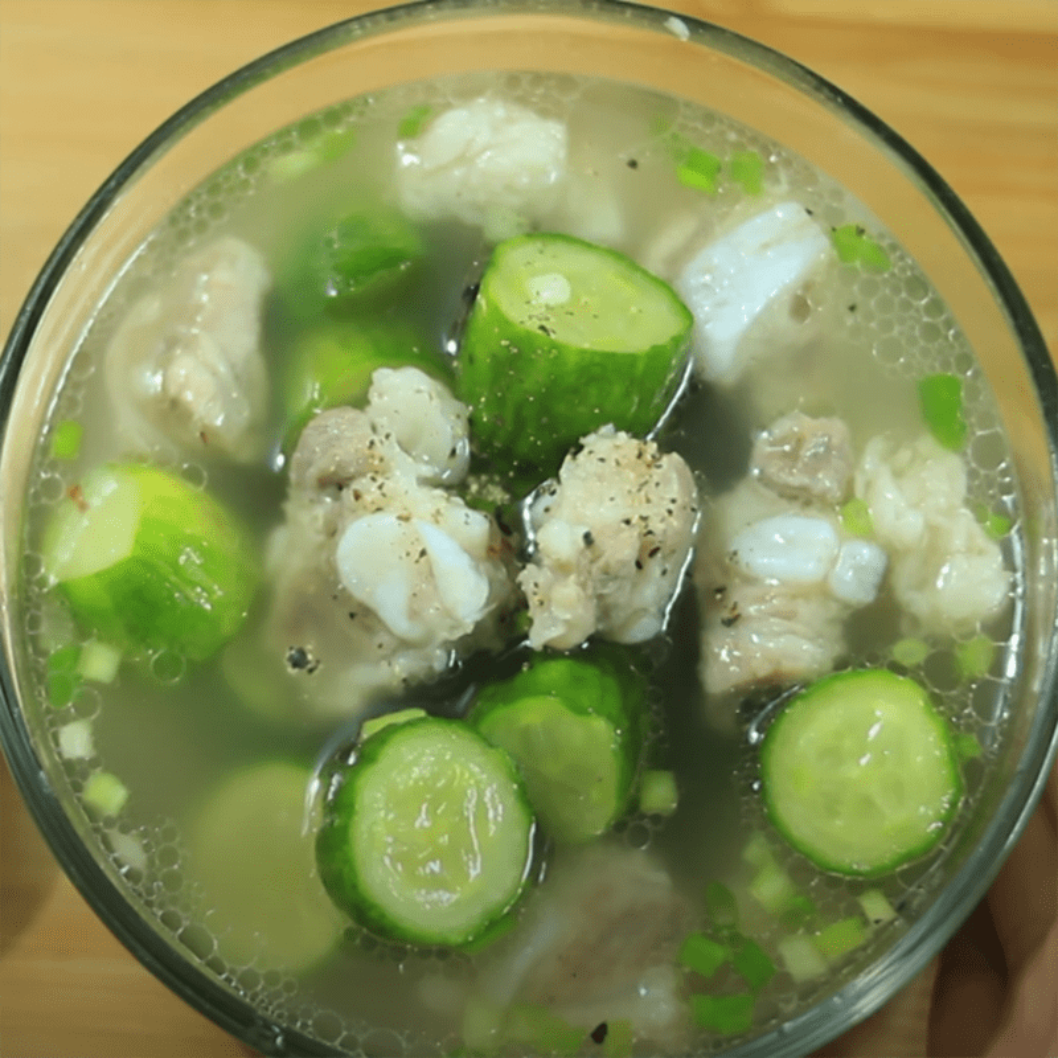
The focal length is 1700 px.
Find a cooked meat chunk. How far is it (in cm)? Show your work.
Location: (380, 560)
Opposite edges: (361, 713), (388, 372)
Span in pixels = sqrt((388 - 361)^2 + (713 - 372)^2) = 342 px
Physical span: about 5.8 cm
Depth = focal length * physical span / span in pixels = 1700 * 5.8 / 342 = 28.8 cm
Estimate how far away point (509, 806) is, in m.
0.268
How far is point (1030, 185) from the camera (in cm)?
35.1
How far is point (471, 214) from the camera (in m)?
0.319
